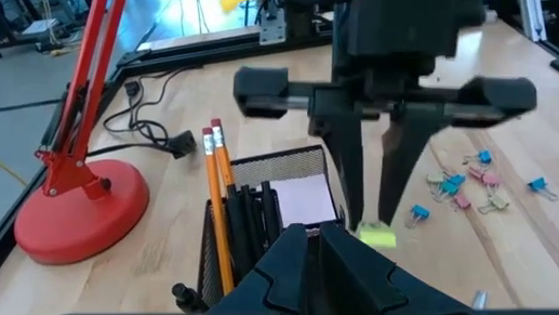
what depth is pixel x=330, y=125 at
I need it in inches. Pixel x=330, y=125 sits about 8.6 in away.
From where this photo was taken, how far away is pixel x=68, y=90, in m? Close to 0.347 m.
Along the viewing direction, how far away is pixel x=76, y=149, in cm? About 35.5 cm.
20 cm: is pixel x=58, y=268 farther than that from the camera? Yep.
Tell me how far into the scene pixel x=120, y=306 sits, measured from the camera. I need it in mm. Close to 311 mm.
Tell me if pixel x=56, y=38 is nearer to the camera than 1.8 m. Nope.
